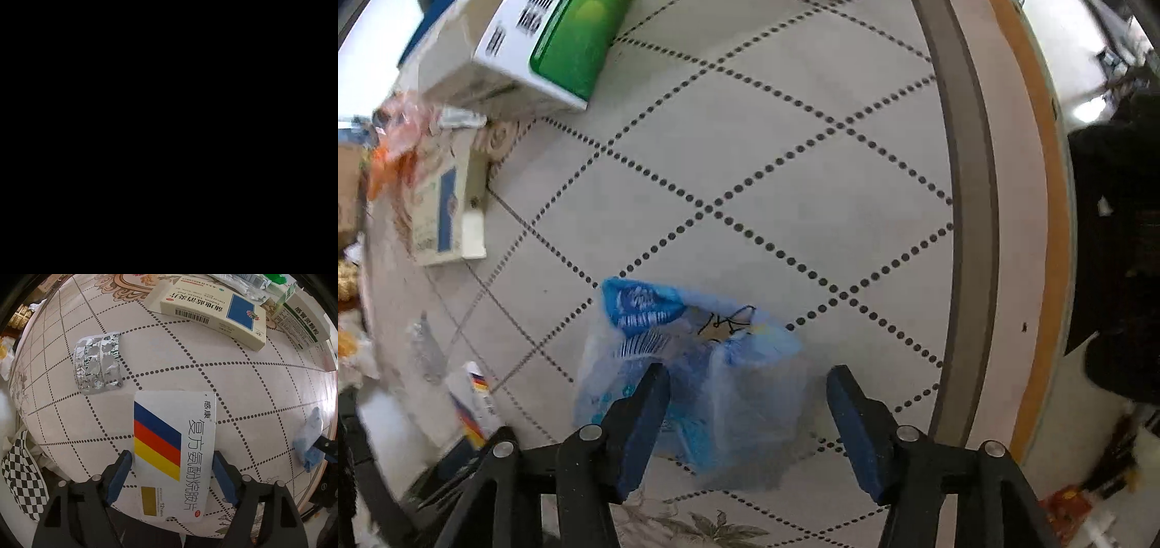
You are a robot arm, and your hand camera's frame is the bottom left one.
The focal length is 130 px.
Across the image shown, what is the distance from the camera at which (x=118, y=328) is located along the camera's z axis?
0.395 feet

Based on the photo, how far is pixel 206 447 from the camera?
0.107m

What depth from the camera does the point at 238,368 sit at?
11.8 centimetres

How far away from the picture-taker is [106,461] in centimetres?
12.9

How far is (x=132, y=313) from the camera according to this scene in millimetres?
118

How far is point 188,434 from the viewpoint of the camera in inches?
4.23

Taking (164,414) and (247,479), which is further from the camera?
(164,414)

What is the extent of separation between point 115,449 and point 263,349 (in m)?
0.212

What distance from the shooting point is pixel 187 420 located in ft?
0.352

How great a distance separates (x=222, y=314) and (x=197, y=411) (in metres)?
0.105

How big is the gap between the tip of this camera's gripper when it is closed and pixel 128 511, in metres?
0.106

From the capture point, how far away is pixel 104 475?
7.4 cm

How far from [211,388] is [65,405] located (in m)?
0.179

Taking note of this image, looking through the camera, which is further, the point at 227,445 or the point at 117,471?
the point at 227,445

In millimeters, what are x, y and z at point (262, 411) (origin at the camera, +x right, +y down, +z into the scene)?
(102, -7, 119)

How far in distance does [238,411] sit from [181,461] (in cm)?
7.5

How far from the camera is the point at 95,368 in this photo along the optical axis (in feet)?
0.383

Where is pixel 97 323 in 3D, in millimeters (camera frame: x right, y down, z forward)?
(-99, -127, 121)

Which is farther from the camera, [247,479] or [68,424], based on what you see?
[68,424]

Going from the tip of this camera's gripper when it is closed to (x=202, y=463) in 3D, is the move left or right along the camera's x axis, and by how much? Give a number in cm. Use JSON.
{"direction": "right", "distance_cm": 2.8}

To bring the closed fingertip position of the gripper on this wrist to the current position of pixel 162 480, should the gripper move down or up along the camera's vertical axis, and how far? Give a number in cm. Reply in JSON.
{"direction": "down", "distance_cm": 2.4}

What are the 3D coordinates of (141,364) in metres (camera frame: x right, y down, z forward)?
(-0.030, -0.053, 0.122)

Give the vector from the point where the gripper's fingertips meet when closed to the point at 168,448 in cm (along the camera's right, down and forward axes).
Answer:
(-0.1, -0.8, -2.2)

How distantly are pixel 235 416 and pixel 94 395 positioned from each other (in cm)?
15.3

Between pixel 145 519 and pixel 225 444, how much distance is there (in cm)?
12.6
